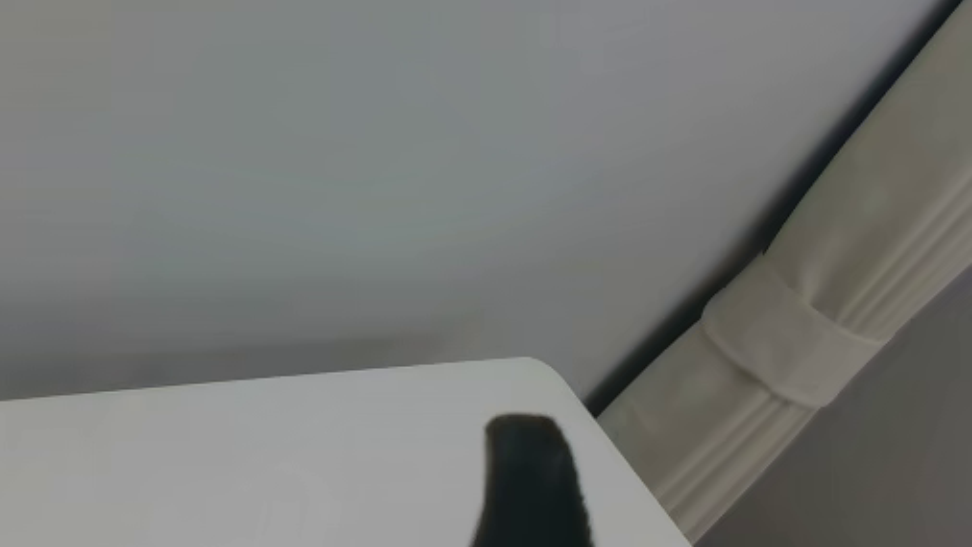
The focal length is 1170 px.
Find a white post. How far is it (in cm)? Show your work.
Position in the image: (817, 323)
Opposite edges: (782, 225), (900, 328)
Span in pixels = √((900 − 782)² + (328 − 225)²) = 157 px
Actual span ≈ 14.8 cm
Depth = focal length × actual span / span in pixels = 1170 × 14.8 / 157 = 110.3 cm
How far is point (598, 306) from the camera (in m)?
1.136
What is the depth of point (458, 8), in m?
0.705
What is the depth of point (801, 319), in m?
1.184
